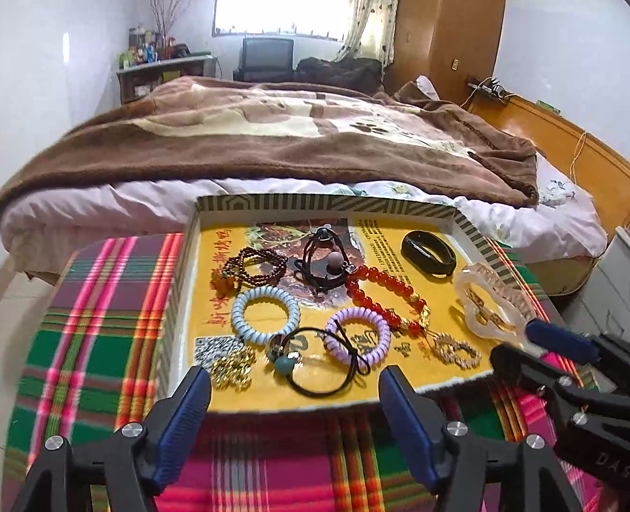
1. Find the distance between the brown blanket @ (272, 140) and the camera. Round it.
It's 27 inches away.
2. Compared with the yellow-lined tray @ (324, 203), is the teal bead @ (284, 366) closer to the camera? Return a boolean.
true
3. The surface at (207, 114) is how far from the camera? Round it.
Its depth is about 29 inches.
